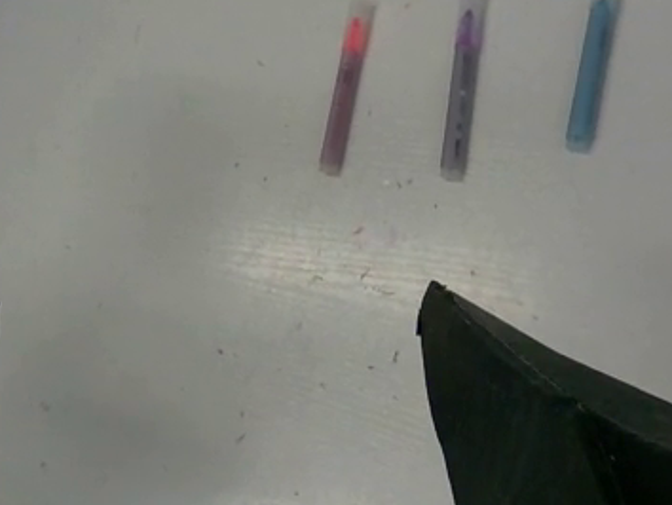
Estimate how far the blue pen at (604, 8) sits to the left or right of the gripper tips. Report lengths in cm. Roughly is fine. Around 21 centimeters to the right.
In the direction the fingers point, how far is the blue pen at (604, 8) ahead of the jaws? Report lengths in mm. Approximately 271 millimeters.
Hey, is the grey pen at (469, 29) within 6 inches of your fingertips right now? No
